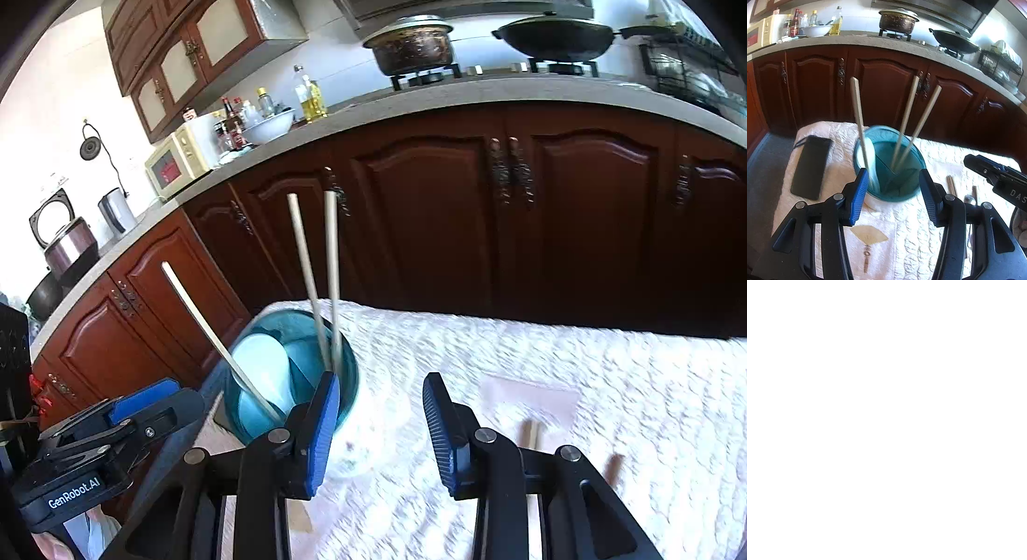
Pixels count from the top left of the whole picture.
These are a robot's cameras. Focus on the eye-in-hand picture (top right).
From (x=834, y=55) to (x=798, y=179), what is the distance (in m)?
0.581

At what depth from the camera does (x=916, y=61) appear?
54.4cm

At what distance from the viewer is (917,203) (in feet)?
0.914

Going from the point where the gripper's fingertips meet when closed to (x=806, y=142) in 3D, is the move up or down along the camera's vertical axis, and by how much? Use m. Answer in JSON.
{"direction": "up", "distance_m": 0.029}

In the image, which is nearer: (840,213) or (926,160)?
(840,213)

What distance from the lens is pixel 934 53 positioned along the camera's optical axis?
0.489m

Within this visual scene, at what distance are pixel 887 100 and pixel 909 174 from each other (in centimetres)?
55.4

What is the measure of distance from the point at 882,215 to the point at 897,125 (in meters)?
0.632

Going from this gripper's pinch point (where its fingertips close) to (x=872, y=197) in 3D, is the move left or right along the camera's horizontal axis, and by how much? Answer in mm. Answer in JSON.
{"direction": "left", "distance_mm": 28}

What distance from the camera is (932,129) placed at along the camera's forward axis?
0.824m

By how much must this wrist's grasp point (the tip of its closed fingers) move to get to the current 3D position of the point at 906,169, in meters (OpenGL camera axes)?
(0.030, -0.017, -0.105)

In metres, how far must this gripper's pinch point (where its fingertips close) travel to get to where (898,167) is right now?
0.118

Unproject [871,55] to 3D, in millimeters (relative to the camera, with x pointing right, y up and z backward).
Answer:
(-78, 400, -531)

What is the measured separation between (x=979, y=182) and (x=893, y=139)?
1.094 ft

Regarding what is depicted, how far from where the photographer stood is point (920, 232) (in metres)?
0.227

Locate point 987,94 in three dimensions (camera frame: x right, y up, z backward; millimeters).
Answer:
(608, 286, -607)

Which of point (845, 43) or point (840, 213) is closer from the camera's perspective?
point (840, 213)

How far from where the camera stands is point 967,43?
541 mm

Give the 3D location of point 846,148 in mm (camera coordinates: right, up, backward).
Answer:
(-101, -20, -320)

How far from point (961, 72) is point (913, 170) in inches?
24.48

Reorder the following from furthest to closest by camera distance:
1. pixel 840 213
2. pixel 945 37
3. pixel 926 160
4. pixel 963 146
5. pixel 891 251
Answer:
1. pixel 963 146
2. pixel 945 37
3. pixel 926 160
4. pixel 891 251
5. pixel 840 213

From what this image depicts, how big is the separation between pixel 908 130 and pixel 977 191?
1.923ft

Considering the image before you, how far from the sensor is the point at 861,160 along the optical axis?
19.0cm

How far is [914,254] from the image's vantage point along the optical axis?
18.7 centimetres

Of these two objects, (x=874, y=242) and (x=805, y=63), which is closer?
(x=874, y=242)

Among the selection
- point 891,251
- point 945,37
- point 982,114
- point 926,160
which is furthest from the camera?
point 982,114

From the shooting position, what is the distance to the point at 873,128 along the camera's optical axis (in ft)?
0.707
